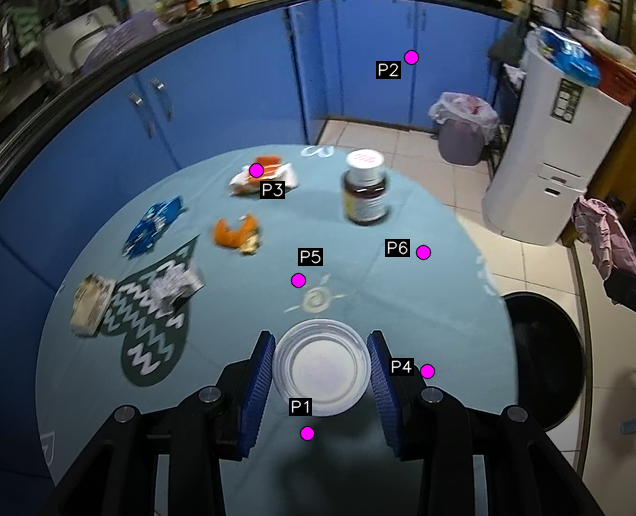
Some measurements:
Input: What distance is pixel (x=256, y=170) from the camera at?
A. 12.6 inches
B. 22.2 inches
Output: A
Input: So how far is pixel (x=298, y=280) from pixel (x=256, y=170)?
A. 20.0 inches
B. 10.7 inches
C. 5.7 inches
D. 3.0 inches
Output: C
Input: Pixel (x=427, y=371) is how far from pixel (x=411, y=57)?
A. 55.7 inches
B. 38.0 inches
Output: A
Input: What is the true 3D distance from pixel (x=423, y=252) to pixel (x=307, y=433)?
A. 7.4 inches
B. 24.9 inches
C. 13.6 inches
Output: A
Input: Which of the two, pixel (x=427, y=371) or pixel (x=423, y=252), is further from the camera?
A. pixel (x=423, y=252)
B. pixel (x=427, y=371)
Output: A
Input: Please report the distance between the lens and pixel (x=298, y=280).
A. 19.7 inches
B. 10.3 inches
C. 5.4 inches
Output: B
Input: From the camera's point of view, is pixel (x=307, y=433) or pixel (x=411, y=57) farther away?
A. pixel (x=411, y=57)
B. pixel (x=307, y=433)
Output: A
